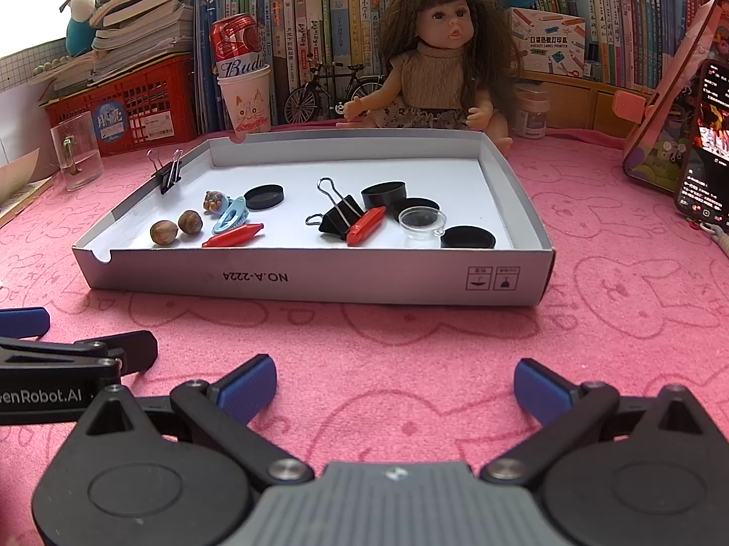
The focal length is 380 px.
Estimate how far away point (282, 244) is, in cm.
24.5
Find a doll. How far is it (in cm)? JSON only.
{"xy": [448, 52], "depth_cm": 39.4}
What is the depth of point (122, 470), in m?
0.045
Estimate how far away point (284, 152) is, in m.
0.369
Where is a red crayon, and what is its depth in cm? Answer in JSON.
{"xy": [236, 236], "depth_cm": 23.9}
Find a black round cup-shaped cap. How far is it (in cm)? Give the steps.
Location: (457, 236)
Edges: (442, 236), (494, 238)
Apparent size = sqrt((494 - 442)^2 + (238 - 236)^2) = 52 px
True size ≈ 3.3 cm
Depth = focal length * true size / apparent size = 380 * 3.3 / 52 = 24.1 cm
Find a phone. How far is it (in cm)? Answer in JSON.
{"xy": [706, 197], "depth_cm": 27.8}
